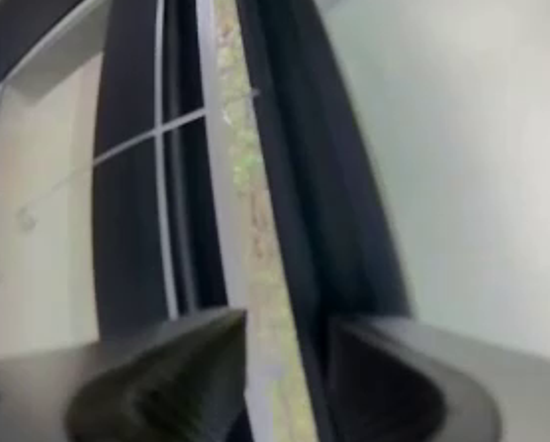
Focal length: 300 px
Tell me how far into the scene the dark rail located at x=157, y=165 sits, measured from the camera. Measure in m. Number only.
0.148
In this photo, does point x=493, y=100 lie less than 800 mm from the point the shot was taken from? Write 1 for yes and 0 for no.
1
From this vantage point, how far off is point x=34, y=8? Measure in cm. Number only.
39.1
